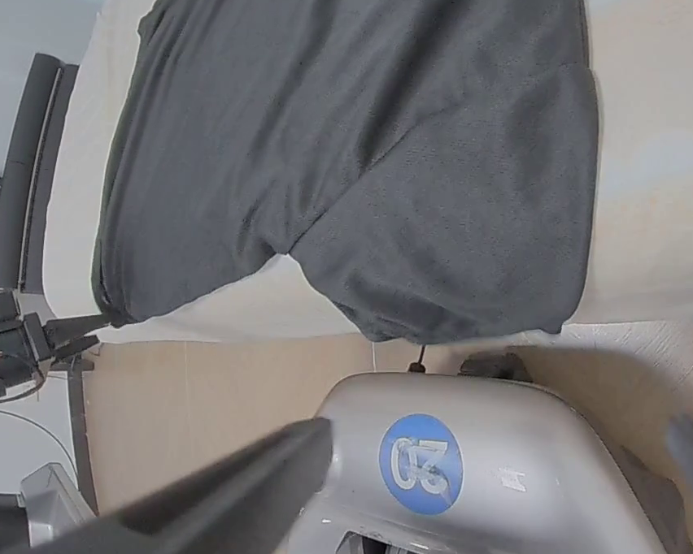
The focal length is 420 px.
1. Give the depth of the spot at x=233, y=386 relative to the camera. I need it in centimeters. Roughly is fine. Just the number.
114
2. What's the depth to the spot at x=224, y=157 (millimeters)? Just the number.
313
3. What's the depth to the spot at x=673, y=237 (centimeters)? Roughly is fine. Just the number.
12
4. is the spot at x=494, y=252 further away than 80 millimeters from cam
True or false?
true
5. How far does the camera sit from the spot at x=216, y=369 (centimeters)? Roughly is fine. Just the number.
121
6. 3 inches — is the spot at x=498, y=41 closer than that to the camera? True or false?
false
